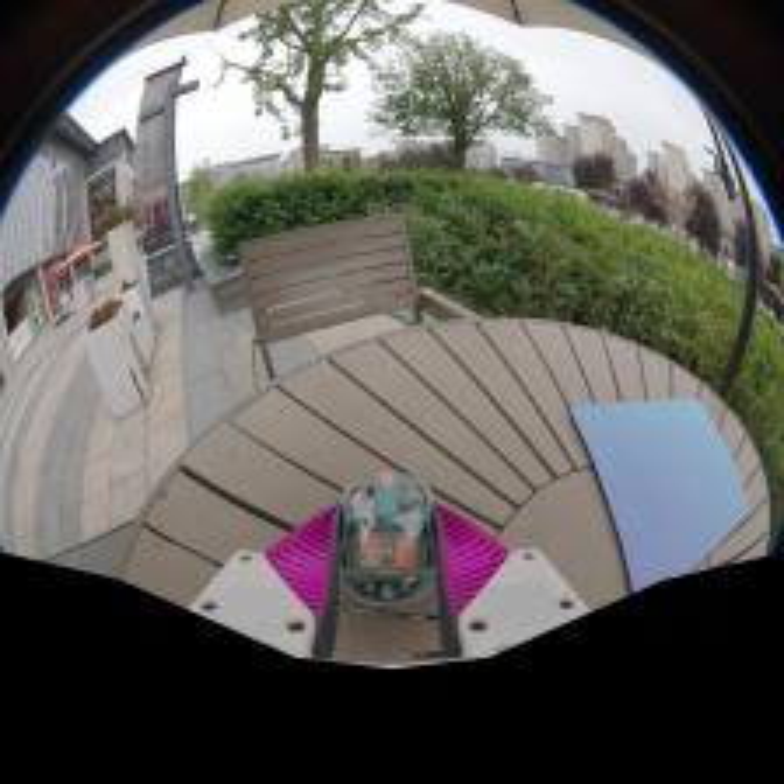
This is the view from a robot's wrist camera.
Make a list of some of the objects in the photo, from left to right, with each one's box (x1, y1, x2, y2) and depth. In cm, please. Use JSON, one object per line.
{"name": "tree", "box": [186, 161, 214, 224], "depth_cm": 301.9}
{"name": "green hedge", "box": [210, 172, 784, 522], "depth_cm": 192.7}
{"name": "brown slatted chair", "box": [238, 217, 420, 378], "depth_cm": 77.0}
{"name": "tree", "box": [511, 161, 542, 182], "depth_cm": 445.3}

